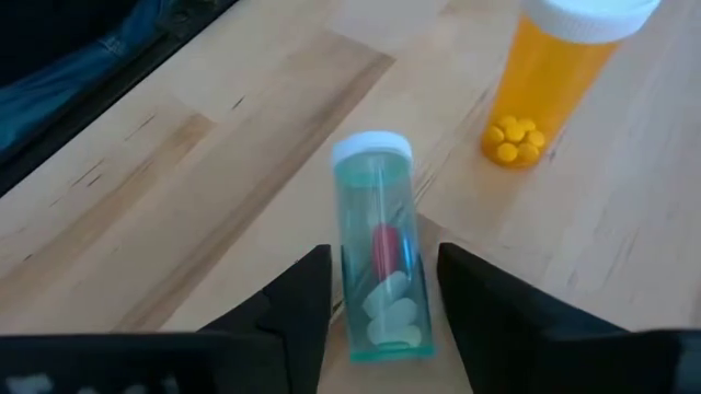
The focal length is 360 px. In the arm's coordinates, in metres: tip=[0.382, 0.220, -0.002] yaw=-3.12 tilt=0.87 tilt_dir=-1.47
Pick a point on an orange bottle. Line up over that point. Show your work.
Orange bottle: at (548, 81)
Where the gripper would land: (392, 258)
Error right in the image: about 0.042 m
Error up in the image: about 0.032 m
Image right, in the arm's axes = (cos(yaw), sin(yaw)) = (cos(-3.12), sin(-3.12)) = (-1.000, -0.022)
Image up, in the arm's axes = (-sin(yaw), cos(yaw)) = (0.022, -1.000)
Move = error right * image right + error up * image up = 0.042 * (-1.000, -0.022) + 0.032 * (0.022, -1.000) = (-0.041, -0.033) m
New position = tip + move = (0.382, 0.220) + (-0.041, -0.033) = (0.341, 0.187) m
Distance to move = sqrt((-0.041)^2 + (-0.033)^2) = 0.053 m
Lined up before moving (within 0.02 m)? 0.053 >= 0.02, so no
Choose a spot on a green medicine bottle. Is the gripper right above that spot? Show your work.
Green medicine bottle: at (381, 263)
Where the gripper would land: (392, 258)
Error right in the image: about -0.003 m
Error up in the image: about -0.006 m
Image right, in the arm's axes = (cos(yaw), sin(yaw)) = (cos(-3.12), sin(-3.12)) = (-1.000, -0.022)
Image up, in the arm's axes = (-sin(yaw), cos(yaw)) = (0.022, -1.000)
Move = error right * image right + error up * image up = -0.003 * (-1.000, -0.022) + (-0.006) * (0.022, -1.000) = (0.003, 0.006) m
New position = tip + move = (0.382, 0.220) + (0.003, 0.006) = (0.385, 0.226) m
Distance to move = sqrt(0.003^2 + 0.006^2) = 0.007 m
Lined up (within 0.02 m)? 0.007 < 0.02, so yes
